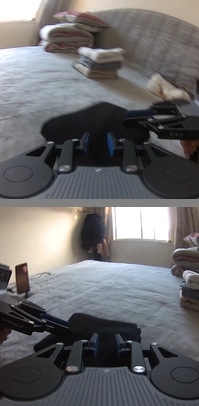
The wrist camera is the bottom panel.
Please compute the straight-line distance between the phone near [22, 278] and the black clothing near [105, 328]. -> I get 54.8cm.
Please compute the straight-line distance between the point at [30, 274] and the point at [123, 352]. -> I get 211.2cm.
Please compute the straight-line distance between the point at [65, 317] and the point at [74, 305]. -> I get 7.5cm.
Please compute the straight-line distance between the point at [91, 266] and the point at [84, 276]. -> I get 52.9cm.
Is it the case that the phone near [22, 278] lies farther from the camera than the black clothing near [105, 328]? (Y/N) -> Y
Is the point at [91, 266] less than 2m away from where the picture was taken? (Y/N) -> Y
